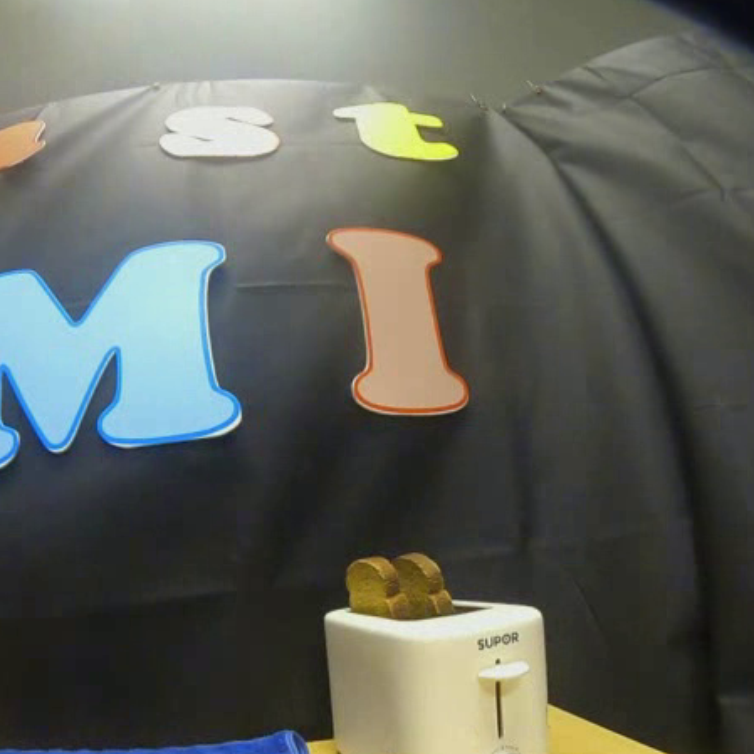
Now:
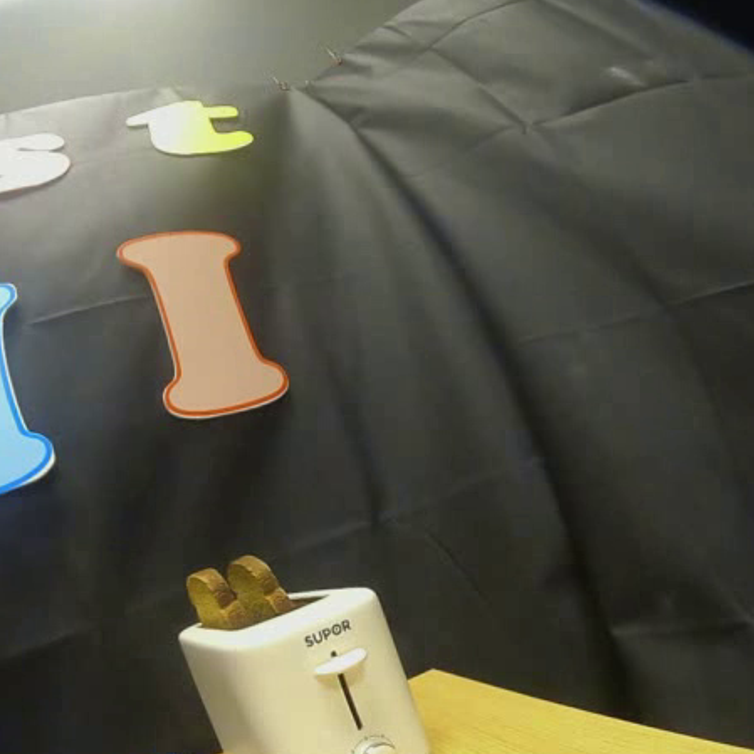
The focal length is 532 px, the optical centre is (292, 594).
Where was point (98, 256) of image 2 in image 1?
[305, 236]
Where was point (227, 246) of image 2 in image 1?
[430, 253]
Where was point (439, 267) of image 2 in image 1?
[629, 316]
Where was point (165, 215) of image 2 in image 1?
[371, 211]
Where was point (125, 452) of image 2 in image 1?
[303, 430]
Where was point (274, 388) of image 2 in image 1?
[456, 399]
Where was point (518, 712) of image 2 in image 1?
[626, 752]
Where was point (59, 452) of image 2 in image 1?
[245, 414]
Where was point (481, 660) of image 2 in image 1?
[592, 702]
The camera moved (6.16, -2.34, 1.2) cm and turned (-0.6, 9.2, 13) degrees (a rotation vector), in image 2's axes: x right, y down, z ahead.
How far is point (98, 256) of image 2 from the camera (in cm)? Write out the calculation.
Match in image 1: (305, 236)
Lens distortion: too large to triangulate
Depth ≈ 52.3 cm
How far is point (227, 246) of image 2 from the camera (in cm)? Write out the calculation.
Match in image 1: (430, 253)
Lens distortion: too large to triangulate
Depth ≈ 59.1 cm
